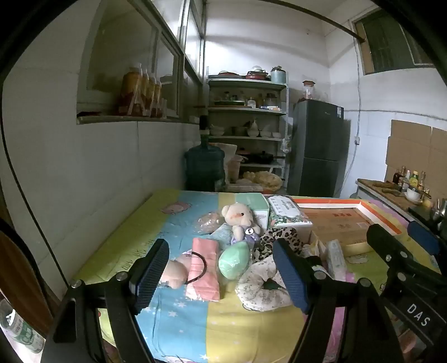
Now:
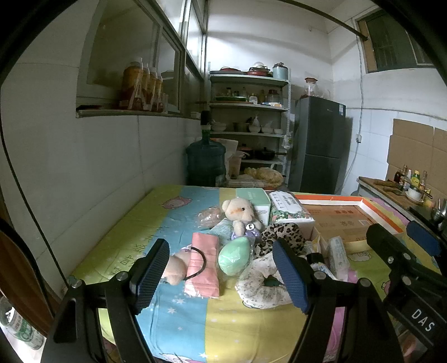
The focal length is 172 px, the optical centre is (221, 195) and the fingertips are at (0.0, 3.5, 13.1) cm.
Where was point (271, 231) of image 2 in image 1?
[270, 235]
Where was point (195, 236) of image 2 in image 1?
[195, 241]
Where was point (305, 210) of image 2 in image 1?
[303, 214]
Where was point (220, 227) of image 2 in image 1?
[219, 232]
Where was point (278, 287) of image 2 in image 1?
[277, 290]
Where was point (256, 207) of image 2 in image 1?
[255, 212]
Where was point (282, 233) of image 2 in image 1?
[280, 238]
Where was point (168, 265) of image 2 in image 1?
[169, 268]
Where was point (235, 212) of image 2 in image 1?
[234, 217]
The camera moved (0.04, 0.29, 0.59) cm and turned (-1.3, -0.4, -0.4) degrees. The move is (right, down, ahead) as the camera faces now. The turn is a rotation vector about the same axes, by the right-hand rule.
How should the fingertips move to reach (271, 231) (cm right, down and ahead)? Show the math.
Match in image 1: (270, 235)
Lens distortion: small
Corrected for the turn = (270, 235) rotated by (1.3, 0.4, 0.4) degrees = (271, 231)
Parallax in x = 271 - 271 = 0 px, too small to triangulate
Depth by eye ~ 24.4 cm
Right of the camera ~ 7.4 cm
Down from the camera ~ 5.3 cm
From the fingertips = (right, down, depth) - fingertips = (7.4, 5.3, 24.4) - (0.0, 3.5, 13.1) = (7.4, 1.8, 11.3) cm
Between the fingers? no
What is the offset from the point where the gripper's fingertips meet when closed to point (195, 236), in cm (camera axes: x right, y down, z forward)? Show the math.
Match in image 1: (195, 241)
Lens distortion: small
Corrected for the turn = (195, 241) rotated by (1.3, 0.4, 0.4) degrees = (196, 237)
Parallax in x = 196 - 195 = 1 px, too small to triangulate
Depth by eye ~ 25.0 cm
Right of the camera ~ -3.9 cm
Down from the camera ~ 6.2 cm
From the fingertips = (right, down, depth) - fingertips = (-3.9, 6.2, 25.0) - (0.0, 3.5, 13.1) = (-3.9, 2.7, 11.9) cm
Between the fingers? no
